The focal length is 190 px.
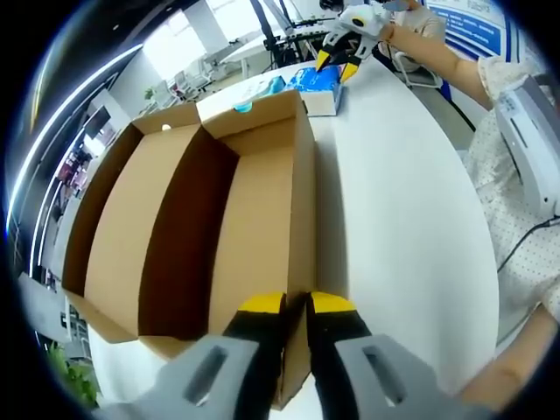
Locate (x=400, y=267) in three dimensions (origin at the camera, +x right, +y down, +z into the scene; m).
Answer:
(0.105, 0.054, 0.153)

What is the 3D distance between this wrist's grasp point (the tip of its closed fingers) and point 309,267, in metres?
0.026

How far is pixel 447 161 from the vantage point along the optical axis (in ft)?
0.598

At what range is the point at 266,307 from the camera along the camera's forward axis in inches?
3.39

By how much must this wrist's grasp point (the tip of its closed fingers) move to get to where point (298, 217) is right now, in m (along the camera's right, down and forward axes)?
(0.007, -0.047, 0.003)

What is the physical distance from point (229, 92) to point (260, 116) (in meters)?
0.458

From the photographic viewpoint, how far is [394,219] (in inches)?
6.97

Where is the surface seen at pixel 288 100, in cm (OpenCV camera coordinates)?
(-0.6, -13.7, 19.5)

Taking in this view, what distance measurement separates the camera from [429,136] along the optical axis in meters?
0.208

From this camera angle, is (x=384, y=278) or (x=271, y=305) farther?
(x=384, y=278)

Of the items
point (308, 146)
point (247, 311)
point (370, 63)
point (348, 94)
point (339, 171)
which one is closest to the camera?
point (247, 311)

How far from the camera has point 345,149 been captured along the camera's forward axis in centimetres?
24.0

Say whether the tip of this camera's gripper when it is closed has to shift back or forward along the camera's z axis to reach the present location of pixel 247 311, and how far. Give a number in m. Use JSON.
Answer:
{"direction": "back", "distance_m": 0.041}

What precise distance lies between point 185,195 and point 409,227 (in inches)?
10.12

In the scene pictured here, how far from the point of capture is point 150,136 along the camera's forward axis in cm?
21.8

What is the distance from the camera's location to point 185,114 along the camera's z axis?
0.208 meters

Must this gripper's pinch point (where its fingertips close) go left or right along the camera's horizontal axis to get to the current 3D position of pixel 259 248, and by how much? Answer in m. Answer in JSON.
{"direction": "left", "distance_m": 0.035}

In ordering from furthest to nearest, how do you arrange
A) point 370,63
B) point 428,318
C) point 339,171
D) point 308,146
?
point 370,63 → point 339,171 → point 308,146 → point 428,318

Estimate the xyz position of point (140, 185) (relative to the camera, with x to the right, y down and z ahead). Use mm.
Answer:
(-195, -35, 173)

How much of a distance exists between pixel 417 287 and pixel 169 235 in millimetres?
261

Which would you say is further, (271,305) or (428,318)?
(428,318)

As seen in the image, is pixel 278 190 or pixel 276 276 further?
pixel 278 190

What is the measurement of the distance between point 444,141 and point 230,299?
0.369 m

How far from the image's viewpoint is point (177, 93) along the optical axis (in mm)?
2526

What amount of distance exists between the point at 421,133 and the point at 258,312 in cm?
30.8

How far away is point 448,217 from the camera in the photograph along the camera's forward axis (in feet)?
0.507

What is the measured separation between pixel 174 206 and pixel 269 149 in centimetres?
15.8
